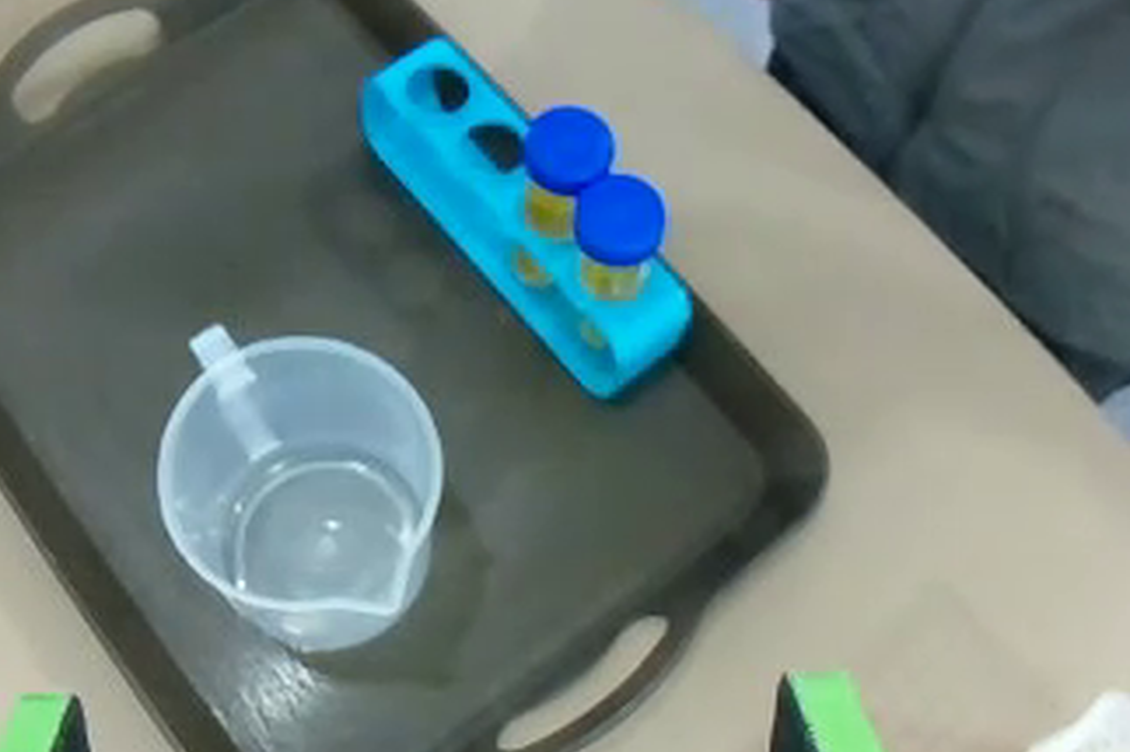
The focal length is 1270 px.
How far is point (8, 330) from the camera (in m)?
0.57
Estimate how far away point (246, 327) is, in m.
0.56
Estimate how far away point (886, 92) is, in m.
0.64
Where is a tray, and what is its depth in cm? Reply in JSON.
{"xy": [50, 257], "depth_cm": 58.0}
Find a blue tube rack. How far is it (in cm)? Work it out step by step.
Location: (439, 120)
Endpoints: (386, 72), (659, 362)
Size in the image = sqrt((659 - 386)**2 + (362 - 72)**2) = 398 px
Physical size ~ 17.4 cm
Depth = focal length * physical size / size in the image = 1270 * 17.4 / 398 = 55.5 cm
